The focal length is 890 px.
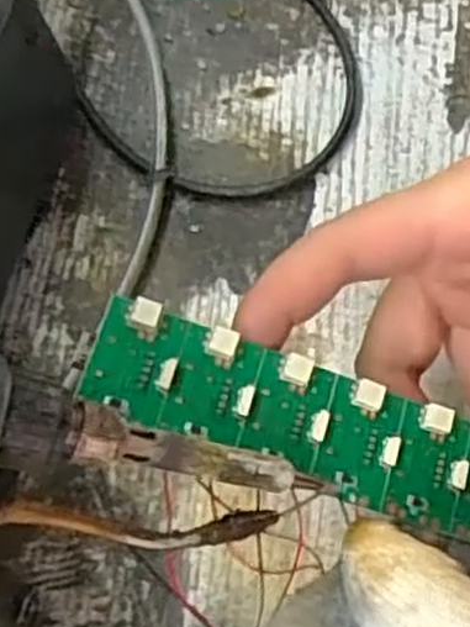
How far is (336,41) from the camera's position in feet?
1.124

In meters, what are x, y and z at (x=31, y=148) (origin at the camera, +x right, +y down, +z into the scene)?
(-0.073, -0.060, 0.337)

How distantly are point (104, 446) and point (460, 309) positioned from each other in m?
0.115

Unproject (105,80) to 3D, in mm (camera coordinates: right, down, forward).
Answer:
(-49, -89, 350)

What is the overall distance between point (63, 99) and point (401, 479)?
0.198 meters

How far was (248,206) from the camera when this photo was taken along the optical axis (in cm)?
32.6

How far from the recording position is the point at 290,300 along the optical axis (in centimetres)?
22.8

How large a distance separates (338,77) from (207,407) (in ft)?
0.561

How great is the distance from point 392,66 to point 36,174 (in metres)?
0.139

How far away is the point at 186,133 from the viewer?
1.113 feet

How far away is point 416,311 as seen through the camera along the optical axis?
0.246m

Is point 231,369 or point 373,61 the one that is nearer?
point 231,369

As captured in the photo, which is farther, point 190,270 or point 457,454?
point 190,270

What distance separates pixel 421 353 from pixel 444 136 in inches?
4.41

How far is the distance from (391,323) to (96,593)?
0.422 feet

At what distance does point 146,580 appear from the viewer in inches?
11.34

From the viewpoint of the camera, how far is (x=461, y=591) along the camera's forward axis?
0.182 m

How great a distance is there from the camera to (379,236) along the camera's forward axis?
227 millimetres

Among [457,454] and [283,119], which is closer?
[457,454]

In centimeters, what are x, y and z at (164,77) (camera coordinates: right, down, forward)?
(-2.6, -9.0, 34.6)

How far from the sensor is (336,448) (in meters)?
0.223
